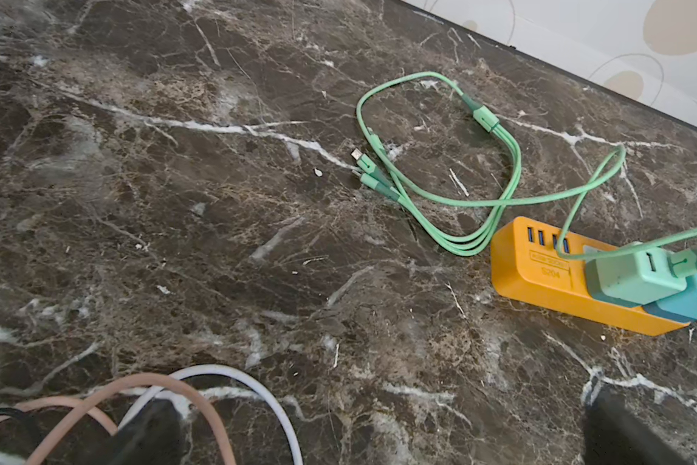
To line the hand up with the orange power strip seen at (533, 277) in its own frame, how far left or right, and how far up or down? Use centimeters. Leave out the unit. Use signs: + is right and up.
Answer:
[+10.9, -8.8]
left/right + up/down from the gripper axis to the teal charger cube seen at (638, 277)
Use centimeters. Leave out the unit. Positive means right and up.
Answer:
[+16.7, -7.3]
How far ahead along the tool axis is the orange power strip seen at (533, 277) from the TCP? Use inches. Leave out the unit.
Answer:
6.5
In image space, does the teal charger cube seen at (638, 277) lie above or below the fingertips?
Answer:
above
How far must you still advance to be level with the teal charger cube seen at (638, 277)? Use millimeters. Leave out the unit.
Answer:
146
